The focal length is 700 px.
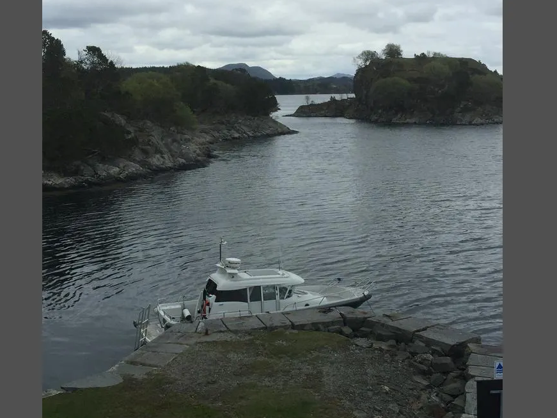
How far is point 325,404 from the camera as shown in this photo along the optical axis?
1478 cm

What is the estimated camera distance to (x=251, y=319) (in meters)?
20.9

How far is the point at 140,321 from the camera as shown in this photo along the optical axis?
25648 millimetres

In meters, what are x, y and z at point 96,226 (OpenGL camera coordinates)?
(-13.42, -1.28, -51.31)

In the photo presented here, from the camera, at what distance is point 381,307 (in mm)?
31840

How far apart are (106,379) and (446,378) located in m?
8.11

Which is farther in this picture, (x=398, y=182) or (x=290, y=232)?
(x=398, y=182)

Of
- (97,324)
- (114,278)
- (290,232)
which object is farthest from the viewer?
(290,232)

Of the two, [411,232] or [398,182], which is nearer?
[411,232]

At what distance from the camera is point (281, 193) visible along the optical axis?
67212mm

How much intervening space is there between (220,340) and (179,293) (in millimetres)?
15659

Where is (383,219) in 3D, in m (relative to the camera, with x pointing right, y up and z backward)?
(7.93, -0.82, -52.72)

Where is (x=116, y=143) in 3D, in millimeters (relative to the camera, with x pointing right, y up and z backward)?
(-18088, 7291, -77739)

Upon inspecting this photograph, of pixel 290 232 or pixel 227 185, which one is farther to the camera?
pixel 227 185

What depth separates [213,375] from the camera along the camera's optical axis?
16.4 meters

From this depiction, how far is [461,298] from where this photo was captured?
33.3 m

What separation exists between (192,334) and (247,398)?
519 cm

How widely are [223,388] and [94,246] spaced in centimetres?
3187

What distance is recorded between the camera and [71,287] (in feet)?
119

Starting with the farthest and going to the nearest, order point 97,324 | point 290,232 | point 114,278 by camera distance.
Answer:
point 290,232, point 114,278, point 97,324

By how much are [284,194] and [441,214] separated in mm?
16884

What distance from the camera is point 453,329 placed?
19524 mm

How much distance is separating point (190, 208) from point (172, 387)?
43384 mm
